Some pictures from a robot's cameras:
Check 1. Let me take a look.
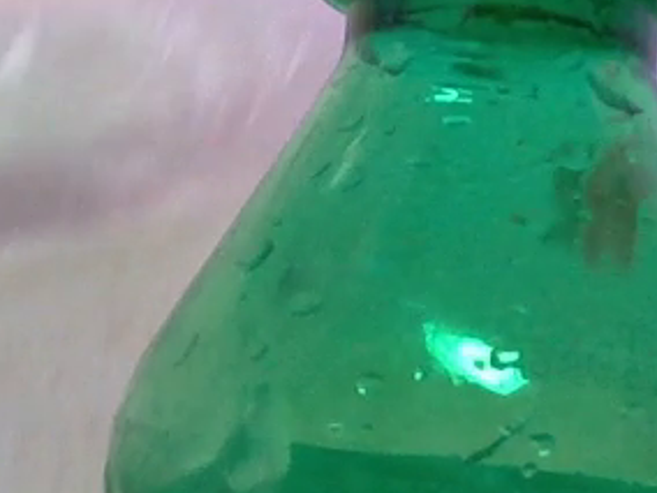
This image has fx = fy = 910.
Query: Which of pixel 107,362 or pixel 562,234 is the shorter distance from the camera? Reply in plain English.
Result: Pixel 562,234 is the nearer one.
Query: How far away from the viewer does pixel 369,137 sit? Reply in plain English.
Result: It's about 0.073 m away.
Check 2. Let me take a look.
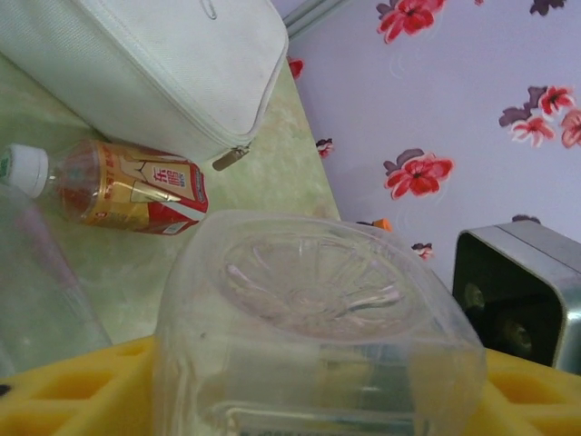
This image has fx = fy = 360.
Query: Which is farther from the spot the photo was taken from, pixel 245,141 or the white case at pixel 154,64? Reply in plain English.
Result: Farther: pixel 245,141
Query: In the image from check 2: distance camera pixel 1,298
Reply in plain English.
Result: The camera is 0.169 m from pixel 1,298.
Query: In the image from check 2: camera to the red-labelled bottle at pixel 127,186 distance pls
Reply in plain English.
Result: Looks like 0.238 m.
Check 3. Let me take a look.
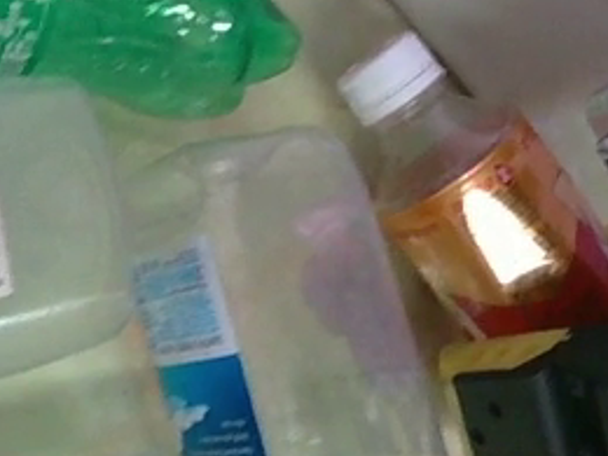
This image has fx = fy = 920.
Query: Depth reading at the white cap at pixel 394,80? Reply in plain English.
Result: It's roughly 0.273 m from the lens.
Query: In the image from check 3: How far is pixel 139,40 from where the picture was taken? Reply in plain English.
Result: It's roughly 0.208 m from the lens.
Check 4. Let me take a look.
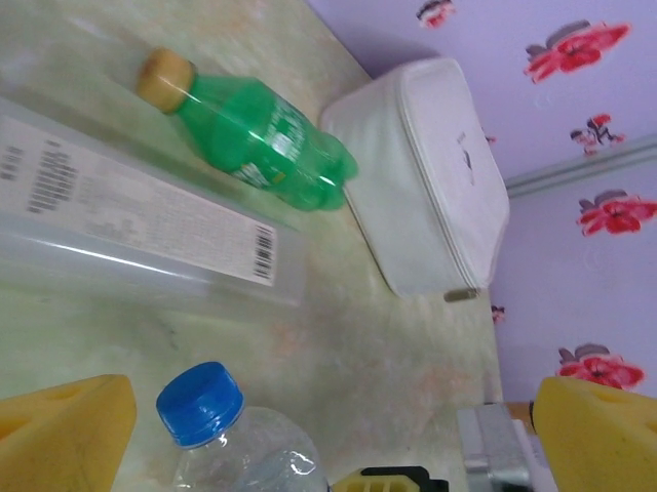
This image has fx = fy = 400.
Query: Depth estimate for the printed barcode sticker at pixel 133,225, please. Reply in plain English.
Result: It's roughly 0.156 m from the lens.
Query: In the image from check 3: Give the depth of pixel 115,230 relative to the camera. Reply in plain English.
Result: Maybe 0.187 m.
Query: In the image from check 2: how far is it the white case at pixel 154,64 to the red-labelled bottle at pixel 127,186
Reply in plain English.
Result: Approximately 0.088 m.
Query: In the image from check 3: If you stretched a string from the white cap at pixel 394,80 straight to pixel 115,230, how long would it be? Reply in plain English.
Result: ~0.116 m
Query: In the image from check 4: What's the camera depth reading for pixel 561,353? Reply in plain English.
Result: Roughly 0.683 m from the viewpoint.
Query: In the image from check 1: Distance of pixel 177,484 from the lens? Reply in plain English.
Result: 0.063 m, roughly.
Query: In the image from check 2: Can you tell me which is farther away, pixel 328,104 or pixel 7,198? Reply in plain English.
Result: That's pixel 328,104.
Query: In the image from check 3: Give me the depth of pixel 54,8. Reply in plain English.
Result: The camera is 0.188 m from pixel 54,8.
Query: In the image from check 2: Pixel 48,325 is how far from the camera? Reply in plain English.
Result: Roughly 0.179 m from the viewpoint.
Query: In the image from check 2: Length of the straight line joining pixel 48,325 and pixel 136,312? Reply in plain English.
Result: Estimated: 0.098 m.
